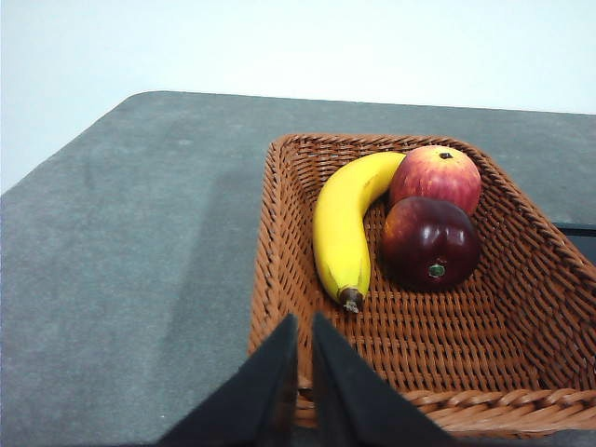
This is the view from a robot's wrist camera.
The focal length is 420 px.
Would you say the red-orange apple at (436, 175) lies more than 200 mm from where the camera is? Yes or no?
yes
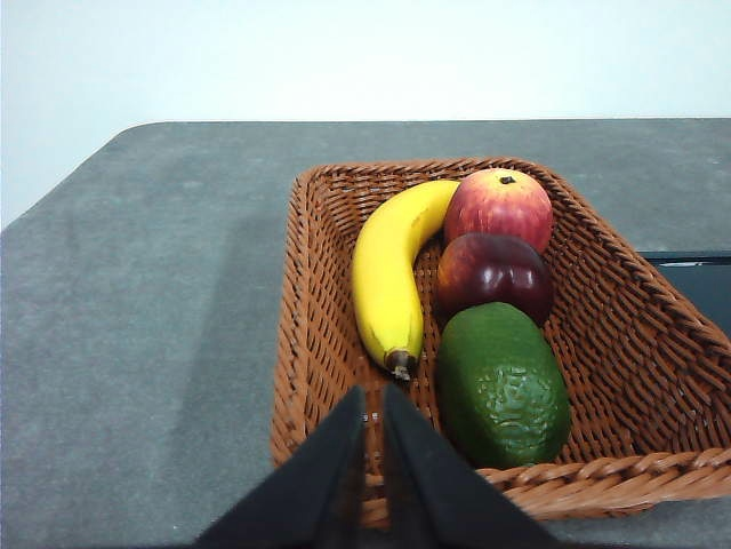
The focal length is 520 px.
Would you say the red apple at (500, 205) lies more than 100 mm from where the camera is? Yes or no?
yes
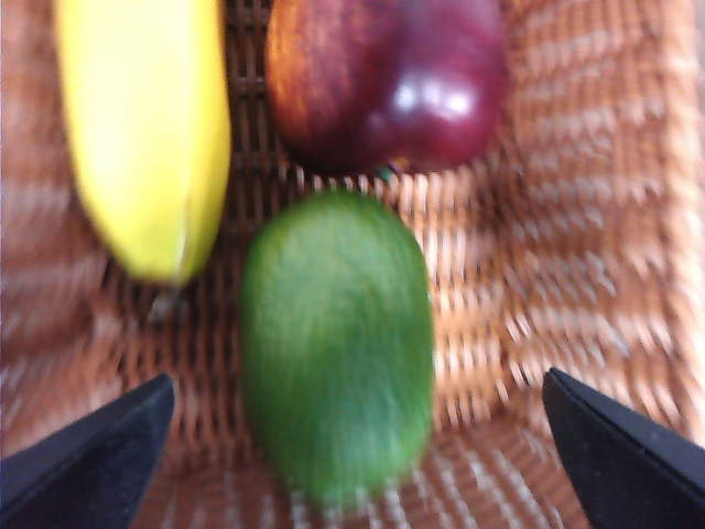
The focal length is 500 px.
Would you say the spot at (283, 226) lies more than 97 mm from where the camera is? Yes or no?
yes
